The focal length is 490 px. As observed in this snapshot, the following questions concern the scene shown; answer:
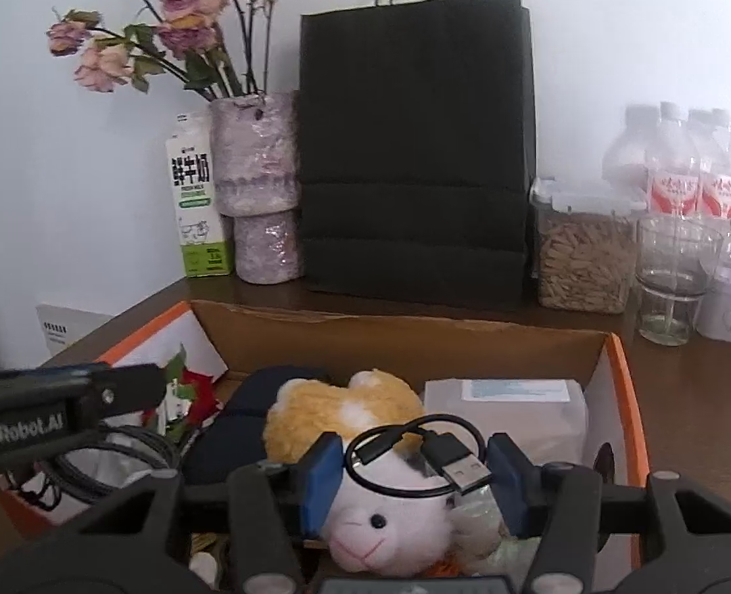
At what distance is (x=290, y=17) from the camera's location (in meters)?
0.585

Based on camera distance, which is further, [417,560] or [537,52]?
[537,52]

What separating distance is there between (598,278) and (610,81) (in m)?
0.237

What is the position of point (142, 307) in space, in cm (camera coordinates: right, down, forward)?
(-29.5, 1.1, 59.7)

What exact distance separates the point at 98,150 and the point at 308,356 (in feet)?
2.487

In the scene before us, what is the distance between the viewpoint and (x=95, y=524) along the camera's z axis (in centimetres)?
6.8

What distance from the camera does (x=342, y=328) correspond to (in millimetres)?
351

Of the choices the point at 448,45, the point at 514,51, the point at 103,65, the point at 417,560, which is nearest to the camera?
the point at 417,560

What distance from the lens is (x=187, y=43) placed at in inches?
18.12

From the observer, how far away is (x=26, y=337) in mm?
1248

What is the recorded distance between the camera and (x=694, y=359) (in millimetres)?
372

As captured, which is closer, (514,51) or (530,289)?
(514,51)

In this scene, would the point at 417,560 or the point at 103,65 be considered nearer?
the point at 417,560

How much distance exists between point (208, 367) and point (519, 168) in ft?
1.104

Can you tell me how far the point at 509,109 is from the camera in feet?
1.395

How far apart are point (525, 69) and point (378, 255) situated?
256mm

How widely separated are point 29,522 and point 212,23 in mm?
487

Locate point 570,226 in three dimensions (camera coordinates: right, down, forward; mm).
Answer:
(201, -72, 450)

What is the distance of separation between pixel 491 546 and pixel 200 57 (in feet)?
2.002

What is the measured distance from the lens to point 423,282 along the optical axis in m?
0.530

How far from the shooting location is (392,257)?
1.764 ft

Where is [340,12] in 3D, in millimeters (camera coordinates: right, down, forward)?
(-35, -317, 477)

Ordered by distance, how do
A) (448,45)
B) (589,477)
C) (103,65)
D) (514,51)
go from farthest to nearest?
(103,65)
(448,45)
(514,51)
(589,477)
